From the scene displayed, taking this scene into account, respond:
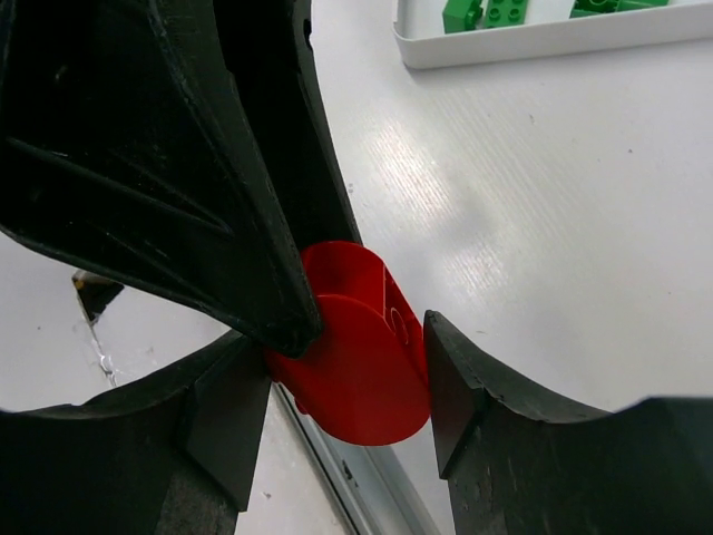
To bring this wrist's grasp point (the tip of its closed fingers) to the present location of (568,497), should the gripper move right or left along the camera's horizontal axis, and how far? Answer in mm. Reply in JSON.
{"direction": "right", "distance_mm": 30}

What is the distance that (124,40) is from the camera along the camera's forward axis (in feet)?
0.291

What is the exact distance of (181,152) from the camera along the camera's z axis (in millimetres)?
98

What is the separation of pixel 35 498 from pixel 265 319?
0.069m

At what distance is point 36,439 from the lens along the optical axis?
0.149 ft

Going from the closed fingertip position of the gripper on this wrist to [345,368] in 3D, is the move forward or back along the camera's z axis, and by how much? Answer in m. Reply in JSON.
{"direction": "back", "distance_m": 0.024}

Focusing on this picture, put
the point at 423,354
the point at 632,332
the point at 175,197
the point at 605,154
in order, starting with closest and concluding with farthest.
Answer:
the point at 175,197 < the point at 423,354 < the point at 632,332 < the point at 605,154

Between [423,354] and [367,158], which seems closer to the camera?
[423,354]

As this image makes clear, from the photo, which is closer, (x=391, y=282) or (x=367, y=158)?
(x=391, y=282)

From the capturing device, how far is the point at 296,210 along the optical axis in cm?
14.0

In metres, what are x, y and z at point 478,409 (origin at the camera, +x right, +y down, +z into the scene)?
(0.020, 0.026, 0.077)

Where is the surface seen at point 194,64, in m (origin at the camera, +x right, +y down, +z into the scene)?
(-0.034, -0.040, 0.087)

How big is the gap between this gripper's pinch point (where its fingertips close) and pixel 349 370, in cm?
2.6

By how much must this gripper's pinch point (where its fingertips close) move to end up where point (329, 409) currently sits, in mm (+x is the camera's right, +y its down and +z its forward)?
(-5, 25, -16)

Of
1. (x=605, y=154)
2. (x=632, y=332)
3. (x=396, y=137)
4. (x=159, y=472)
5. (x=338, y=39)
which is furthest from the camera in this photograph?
(x=338, y=39)

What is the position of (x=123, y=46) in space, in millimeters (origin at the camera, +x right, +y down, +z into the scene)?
(-50, -45, 89)

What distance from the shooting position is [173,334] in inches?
16.08

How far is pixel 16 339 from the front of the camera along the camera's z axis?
46.3 cm

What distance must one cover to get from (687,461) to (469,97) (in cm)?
37.7

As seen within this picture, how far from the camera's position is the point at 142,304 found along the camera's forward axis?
0.421 metres

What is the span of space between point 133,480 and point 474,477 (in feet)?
0.186

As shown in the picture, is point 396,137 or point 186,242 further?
point 396,137

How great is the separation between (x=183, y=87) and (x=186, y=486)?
0.254 feet

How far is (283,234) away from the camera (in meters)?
0.106

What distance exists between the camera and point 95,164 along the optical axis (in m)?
0.101

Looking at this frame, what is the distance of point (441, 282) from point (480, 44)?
0.192 meters

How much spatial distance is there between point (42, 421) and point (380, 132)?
0.371 meters
